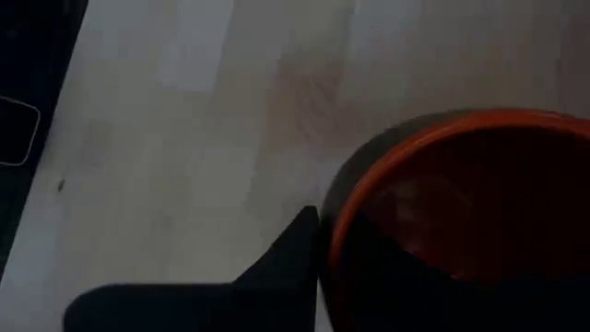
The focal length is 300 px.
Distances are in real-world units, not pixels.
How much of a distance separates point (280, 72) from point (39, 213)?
0.671 feet

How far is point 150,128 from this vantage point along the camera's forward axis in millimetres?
217

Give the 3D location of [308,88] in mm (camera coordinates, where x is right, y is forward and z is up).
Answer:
(8, 209, 55)

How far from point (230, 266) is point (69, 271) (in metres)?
0.12

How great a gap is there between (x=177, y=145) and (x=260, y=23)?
10.8cm

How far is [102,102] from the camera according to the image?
22.5 centimetres

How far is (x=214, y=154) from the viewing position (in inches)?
8.23

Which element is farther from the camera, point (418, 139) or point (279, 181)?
point (279, 181)

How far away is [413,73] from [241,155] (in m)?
0.13

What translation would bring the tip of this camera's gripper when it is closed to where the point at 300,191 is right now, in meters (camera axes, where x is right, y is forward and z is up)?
(-0.008, 0.090, 0.003)

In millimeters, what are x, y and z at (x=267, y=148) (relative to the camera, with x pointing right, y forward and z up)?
(-20, 206, 13)

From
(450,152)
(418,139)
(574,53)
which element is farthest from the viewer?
(574,53)

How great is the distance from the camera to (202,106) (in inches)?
8.48

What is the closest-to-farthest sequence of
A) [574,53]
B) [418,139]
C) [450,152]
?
[418,139] → [450,152] → [574,53]

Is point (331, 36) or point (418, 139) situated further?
point (331, 36)

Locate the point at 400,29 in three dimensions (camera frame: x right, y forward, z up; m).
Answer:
(0.073, 0.208, 0.097)

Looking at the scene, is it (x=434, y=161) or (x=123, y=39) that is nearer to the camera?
(x=434, y=161)

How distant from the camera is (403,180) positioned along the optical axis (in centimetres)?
13.2

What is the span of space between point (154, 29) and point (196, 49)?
0.132ft

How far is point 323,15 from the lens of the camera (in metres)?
0.22

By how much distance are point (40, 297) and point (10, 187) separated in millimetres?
81

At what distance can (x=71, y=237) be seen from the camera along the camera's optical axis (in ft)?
0.69

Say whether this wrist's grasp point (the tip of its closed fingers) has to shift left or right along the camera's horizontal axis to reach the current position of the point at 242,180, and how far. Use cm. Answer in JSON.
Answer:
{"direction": "left", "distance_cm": 4.7}

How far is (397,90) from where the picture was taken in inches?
7.97

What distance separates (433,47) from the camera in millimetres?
204

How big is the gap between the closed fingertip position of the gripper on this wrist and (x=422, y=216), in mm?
53

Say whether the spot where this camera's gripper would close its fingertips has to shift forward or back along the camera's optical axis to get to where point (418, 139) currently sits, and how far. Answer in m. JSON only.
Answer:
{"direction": "back", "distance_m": 0.025}
